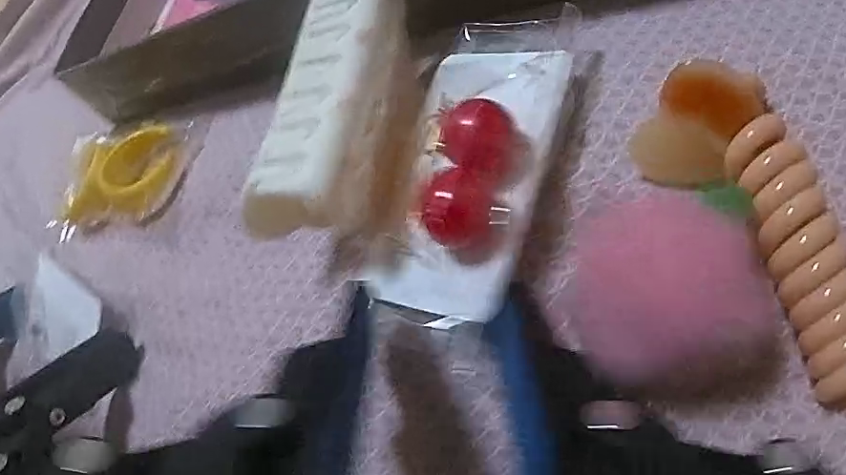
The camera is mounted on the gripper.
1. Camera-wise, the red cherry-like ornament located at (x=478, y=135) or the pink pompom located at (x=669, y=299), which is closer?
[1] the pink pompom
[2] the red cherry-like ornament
[1] the pink pompom
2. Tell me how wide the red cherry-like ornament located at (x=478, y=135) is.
0.02 m.
